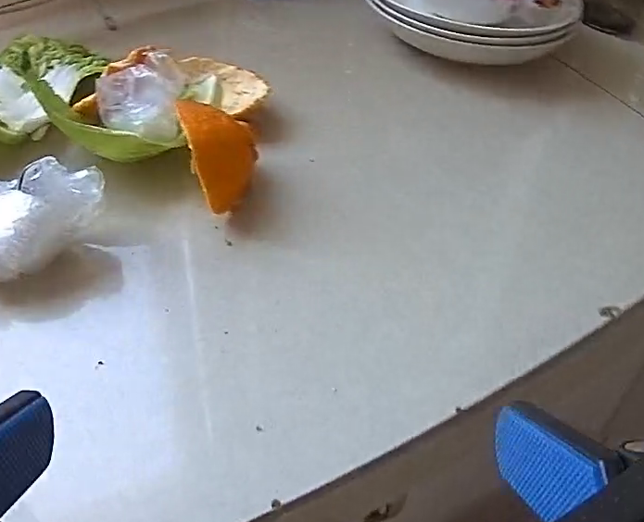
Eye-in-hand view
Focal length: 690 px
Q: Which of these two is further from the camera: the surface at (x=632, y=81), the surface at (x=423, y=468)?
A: the surface at (x=632, y=81)
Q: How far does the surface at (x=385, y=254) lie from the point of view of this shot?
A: roughly 36.3 centimeters
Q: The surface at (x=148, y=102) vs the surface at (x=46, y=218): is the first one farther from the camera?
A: yes
